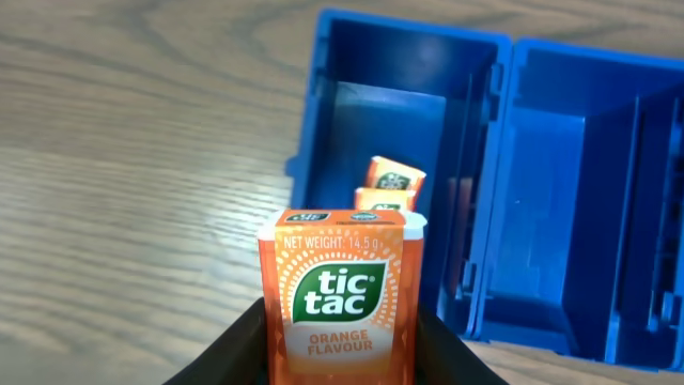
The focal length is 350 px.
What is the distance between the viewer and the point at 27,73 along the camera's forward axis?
0.266m

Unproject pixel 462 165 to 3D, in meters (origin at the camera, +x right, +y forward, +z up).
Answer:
(0.074, 0.200, 0.016)

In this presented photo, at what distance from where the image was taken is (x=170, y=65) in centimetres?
26.3

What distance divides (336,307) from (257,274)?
195mm

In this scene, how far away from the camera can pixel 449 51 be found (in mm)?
188

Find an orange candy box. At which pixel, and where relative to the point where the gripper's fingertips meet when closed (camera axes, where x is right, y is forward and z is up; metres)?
(340,288), offset (0.001, -0.026, 0.017)

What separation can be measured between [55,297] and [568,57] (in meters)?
0.370

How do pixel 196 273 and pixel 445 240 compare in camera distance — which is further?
pixel 196 273

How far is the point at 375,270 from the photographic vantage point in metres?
0.069

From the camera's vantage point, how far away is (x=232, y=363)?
0.060 meters

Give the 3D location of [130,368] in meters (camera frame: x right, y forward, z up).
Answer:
(-0.150, 0.253, -0.129)

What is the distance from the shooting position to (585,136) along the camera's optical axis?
0.808 feet

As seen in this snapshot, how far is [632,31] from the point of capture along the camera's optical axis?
0.252 m

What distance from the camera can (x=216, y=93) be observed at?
26.1 cm

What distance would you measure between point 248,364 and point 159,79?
259mm

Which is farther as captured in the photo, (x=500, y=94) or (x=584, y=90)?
(x=584, y=90)

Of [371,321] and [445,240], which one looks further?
[445,240]

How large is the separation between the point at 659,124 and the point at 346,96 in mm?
184

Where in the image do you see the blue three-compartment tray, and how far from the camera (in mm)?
(501,182), 170 mm
